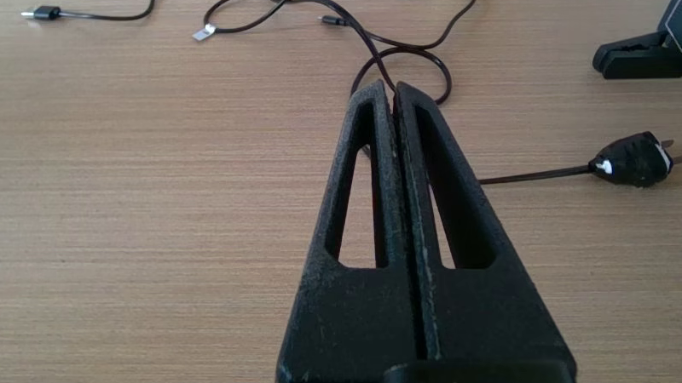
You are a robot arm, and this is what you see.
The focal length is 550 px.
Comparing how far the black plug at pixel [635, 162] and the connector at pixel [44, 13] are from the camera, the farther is the connector.
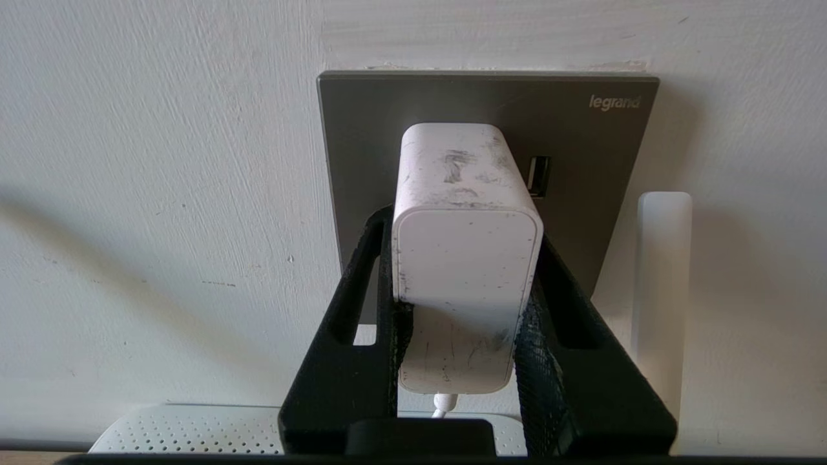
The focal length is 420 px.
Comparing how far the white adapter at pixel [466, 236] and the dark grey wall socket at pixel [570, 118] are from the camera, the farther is the dark grey wall socket.
